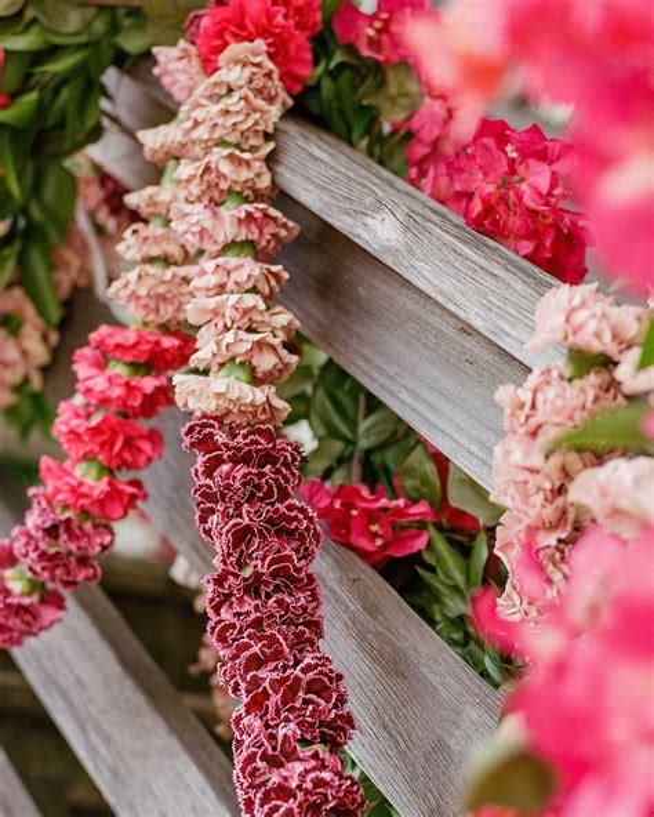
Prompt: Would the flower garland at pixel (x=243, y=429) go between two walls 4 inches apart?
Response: Yes

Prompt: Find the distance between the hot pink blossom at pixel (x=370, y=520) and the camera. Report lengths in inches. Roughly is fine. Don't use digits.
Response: Forty-one inches

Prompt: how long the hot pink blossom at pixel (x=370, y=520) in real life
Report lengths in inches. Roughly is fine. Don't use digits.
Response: Three inches

